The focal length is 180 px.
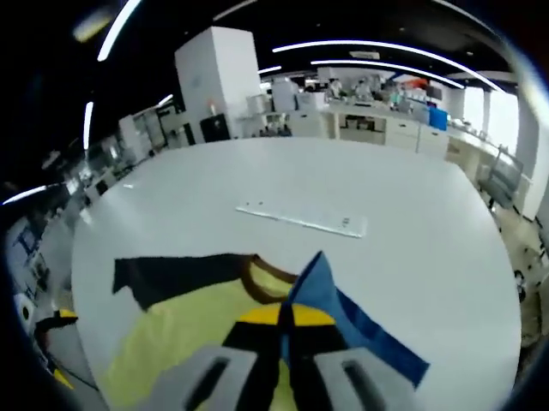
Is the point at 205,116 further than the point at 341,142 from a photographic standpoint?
Yes

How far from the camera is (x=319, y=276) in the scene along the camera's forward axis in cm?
14.3

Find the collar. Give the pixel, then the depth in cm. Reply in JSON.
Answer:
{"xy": [258, 278], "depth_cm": 27.0}

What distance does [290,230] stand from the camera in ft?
1.160

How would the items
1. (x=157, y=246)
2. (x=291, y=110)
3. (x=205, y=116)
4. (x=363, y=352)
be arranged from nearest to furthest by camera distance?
(x=363, y=352)
(x=157, y=246)
(x=291, y=110)
(x=205, y=116)

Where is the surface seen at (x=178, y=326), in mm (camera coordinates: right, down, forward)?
(-162, 168, 211)

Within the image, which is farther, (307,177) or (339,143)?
(339,143)

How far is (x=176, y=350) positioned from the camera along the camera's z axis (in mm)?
178

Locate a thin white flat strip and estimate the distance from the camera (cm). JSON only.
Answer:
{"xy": [302, 221], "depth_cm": 36.9}

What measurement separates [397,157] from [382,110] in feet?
6.886

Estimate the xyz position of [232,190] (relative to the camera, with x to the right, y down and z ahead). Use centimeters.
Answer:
(-14.9, -8.7, 51.4)

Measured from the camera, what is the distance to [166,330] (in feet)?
0.665

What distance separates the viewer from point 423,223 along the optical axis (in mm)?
312

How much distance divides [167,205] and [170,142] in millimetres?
5593

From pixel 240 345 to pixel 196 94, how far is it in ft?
9.444

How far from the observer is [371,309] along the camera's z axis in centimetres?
20.9

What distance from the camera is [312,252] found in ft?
1.001

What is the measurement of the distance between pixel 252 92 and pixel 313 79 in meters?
4.075

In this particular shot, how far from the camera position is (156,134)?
13.334 ft
